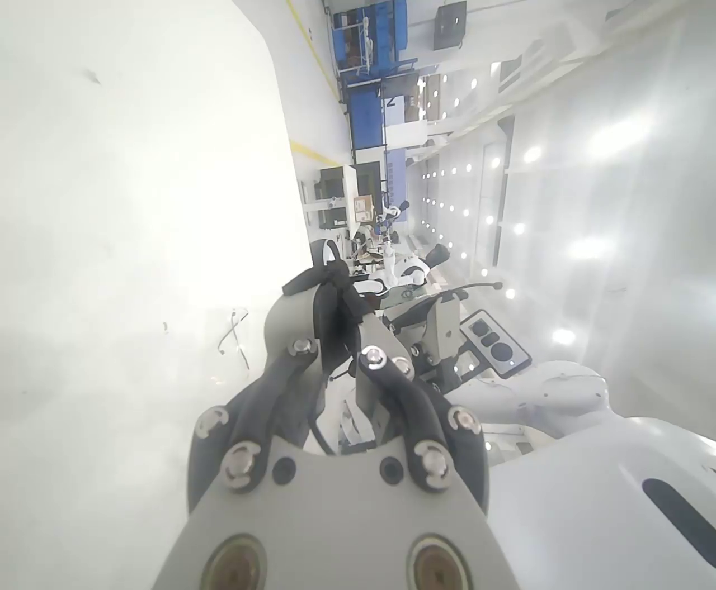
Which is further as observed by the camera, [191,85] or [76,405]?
[191,85]

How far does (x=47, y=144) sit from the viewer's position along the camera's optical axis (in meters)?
0.170

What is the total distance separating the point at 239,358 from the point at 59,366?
19.6 cm

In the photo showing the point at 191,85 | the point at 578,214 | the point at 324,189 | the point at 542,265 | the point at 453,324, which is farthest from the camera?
the point at 542,265

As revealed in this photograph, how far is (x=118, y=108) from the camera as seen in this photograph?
0.719ft

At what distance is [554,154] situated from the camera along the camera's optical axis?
159.82 inches

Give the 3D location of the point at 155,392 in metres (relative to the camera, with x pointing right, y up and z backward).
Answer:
(-0.174, -0.092, -0.230)

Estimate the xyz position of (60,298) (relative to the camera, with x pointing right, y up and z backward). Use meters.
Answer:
(-0.192, -0.003, -0.169)

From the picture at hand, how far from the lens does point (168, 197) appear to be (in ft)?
0.862

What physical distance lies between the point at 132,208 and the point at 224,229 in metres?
0.128

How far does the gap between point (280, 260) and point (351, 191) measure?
175.1 centimetres

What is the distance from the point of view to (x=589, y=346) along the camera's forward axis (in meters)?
3.605

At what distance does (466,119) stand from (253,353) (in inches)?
273.18

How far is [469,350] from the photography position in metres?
0.253

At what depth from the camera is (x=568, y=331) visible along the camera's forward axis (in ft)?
12.736

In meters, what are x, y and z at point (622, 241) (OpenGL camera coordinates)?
(3.595, 0.671, -3.229)

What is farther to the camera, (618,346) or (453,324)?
(618,346)

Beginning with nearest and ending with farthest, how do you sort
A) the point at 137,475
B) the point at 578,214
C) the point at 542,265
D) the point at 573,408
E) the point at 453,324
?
the point at 453,324, the point at 137,475, the point at 573,408, the point at 578,214, the point at 542,265

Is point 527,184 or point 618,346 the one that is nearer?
point 618,346

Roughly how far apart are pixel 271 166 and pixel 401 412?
1.844 feet

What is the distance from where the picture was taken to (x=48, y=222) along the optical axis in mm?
166

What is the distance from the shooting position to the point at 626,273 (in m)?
3.192

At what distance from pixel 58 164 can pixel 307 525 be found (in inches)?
10.48
